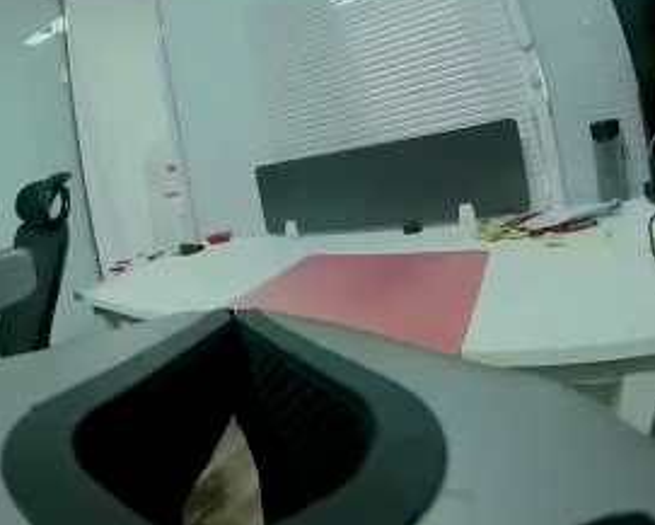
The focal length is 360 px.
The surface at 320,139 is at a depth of 1108 millimetres.
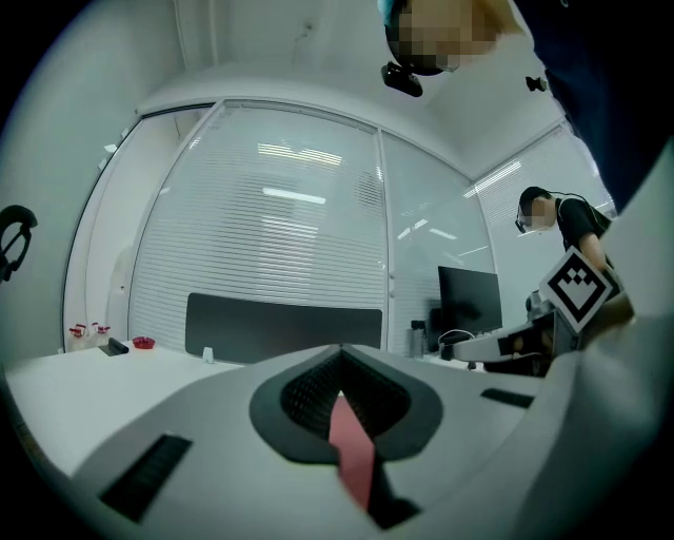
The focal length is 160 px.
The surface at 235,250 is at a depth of 590 millimetres.
